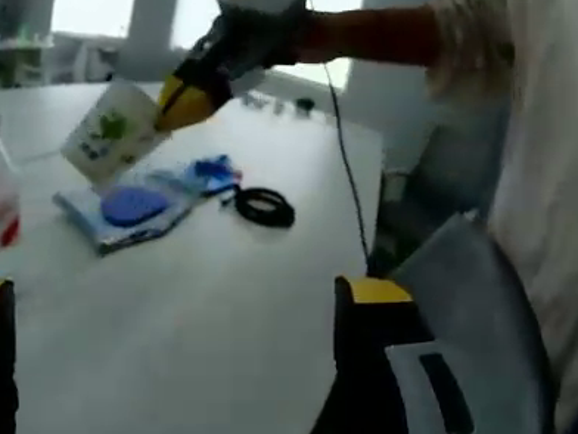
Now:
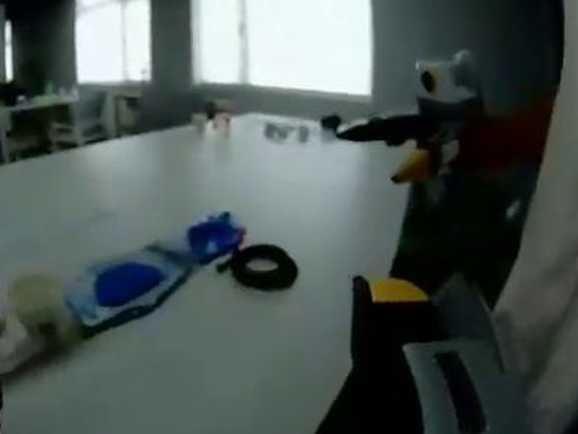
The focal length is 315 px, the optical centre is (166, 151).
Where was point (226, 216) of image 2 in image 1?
[222, 159]
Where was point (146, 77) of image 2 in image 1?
[123, 34]
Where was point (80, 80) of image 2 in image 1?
[54, 29]
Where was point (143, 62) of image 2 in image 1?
[123, 20]
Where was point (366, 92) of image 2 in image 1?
[340, 85]
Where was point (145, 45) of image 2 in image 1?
[128, 3]
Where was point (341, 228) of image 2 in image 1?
[326, 188]
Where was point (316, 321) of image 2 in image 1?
[320, 259]
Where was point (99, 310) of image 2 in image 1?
[110, 230]
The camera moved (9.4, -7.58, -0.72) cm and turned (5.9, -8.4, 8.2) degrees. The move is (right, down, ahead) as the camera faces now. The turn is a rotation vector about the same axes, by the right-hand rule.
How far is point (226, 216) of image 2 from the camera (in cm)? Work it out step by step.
In image 1: (222, 159)
Lens distortion: small
Corrected for the turn = (222, 159) rotated by (-5.9, 8.4, -8.2) degrees = (275, 181)
Parallax in x = 275 - 226 = 49 px
Pixels from centre = 275 - 166 = 109 px
Depth = (focal length * move right - pixels from centre * move ahead) / parallax = (315 * 9.4 - 109 * (-0.72)) / 49 = (2961 - (-78.48)) / 49 = 3039.48 / 49 = 62.0 cm
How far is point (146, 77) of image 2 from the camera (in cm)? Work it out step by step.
In image 1: (123, 34)
Lens distortion: too large to triangulate
Depth by eye: about 357.7 cm
